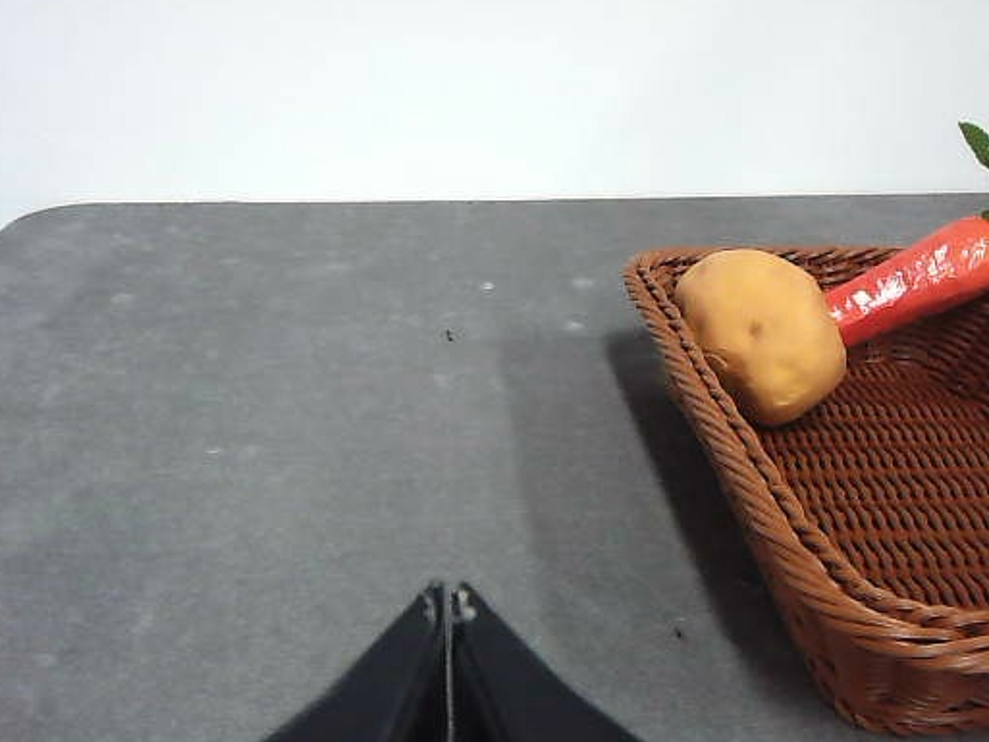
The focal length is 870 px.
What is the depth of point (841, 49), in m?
0.69
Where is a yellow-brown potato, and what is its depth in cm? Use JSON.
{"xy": [752, 309], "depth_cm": 37.6}
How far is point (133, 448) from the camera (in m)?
0.40
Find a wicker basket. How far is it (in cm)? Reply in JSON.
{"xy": [893, 511], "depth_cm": 34.5}
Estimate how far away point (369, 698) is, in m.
0.09
